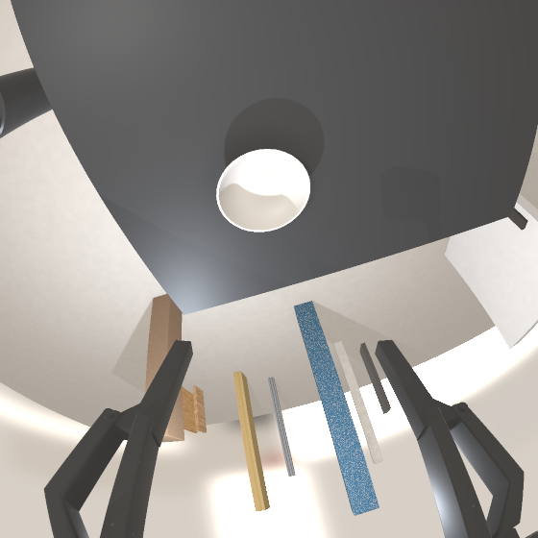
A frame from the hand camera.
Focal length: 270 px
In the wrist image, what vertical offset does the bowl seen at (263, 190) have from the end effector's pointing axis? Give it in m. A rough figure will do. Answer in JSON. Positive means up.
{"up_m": 0.06}
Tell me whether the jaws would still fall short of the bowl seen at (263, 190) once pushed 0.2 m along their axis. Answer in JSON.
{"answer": true}
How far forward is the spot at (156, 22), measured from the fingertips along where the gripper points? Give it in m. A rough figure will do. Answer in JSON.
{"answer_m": 0.15}
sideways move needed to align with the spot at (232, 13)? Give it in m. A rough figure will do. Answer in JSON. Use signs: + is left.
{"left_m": 0.05}
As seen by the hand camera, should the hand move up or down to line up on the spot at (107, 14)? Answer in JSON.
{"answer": "up"}
